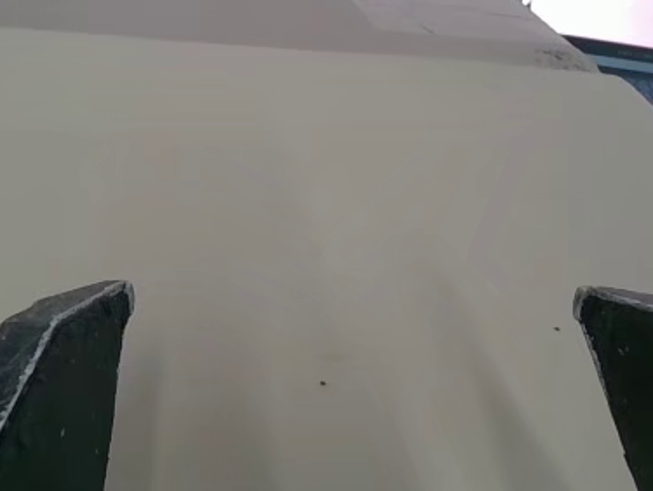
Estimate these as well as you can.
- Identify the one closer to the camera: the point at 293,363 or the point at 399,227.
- the point at 293,363
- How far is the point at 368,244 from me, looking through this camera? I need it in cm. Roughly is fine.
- about 17 centimetres
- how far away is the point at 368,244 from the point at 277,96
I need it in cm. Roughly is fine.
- about 7 centimetres
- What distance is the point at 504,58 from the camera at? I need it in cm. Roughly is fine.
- about 30 centimetres
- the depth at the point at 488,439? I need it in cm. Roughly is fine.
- about 14 centimetres
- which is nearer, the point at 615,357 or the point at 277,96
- the point at 615,357
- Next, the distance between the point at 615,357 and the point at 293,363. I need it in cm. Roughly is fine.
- about 7 centimetres
